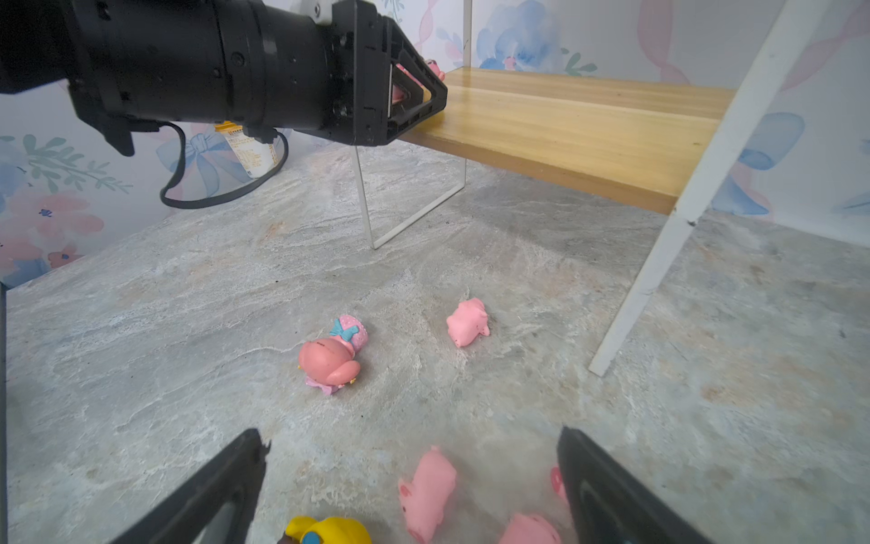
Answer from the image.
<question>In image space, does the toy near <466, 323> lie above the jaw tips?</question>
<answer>Yes.</answer>
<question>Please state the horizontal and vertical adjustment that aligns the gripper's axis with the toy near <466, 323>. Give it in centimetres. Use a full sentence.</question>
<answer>To center the toy near <466, 323> on the tool axis, the gripper moves 4.5 centimetres right and 7.7 centimetres down.</answer>
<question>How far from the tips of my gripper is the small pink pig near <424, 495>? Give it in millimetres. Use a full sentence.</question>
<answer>Right now, the small pink pig near <424, 495> is 121 millimetres from the gripper tips.</answer>
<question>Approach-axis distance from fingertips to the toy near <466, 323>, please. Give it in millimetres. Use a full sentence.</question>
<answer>The along-axis distance from the fingertips to the toy near <466, 323> works out to 169 millimetres.</answer>
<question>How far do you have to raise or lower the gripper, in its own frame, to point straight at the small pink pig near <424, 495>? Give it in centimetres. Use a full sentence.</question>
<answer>The up/down move of the end effector in its own frame that lines it up with the small pink pig near <424, 495> is 11.1 centimetres down.</answer>
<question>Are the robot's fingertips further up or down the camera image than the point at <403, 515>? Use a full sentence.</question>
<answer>In the camera image, the robot's fingertips appear further up.</answer>
